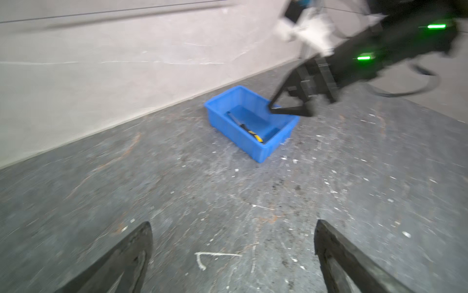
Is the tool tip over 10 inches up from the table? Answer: no
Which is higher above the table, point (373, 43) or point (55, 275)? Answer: point (373, 43)
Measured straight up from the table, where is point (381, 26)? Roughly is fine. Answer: about 10 inches
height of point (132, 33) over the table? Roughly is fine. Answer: about 7 inches
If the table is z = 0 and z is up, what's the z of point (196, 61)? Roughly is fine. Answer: about 4 inches
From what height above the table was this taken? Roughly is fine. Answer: about 12 inches
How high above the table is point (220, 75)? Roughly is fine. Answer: about 1 inch
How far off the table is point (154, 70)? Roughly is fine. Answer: about 4 inches
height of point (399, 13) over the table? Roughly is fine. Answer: about 10 inches
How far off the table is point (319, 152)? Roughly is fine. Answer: about 0 inches
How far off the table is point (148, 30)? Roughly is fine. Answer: about 7 inches
